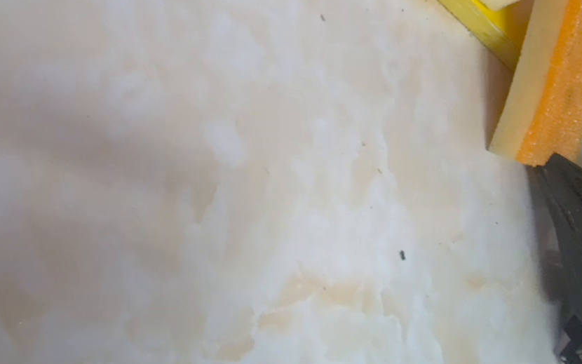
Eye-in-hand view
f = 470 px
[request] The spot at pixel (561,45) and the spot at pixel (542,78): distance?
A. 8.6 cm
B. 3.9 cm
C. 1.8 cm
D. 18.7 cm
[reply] C.
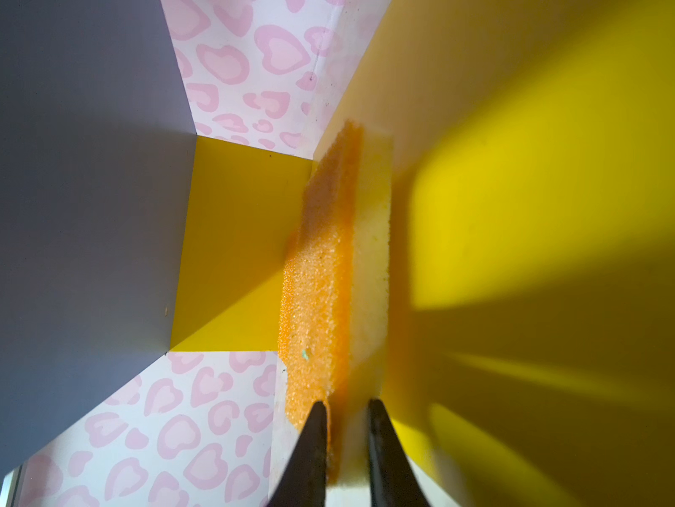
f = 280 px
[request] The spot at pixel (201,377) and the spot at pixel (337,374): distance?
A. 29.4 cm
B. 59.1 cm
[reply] B.
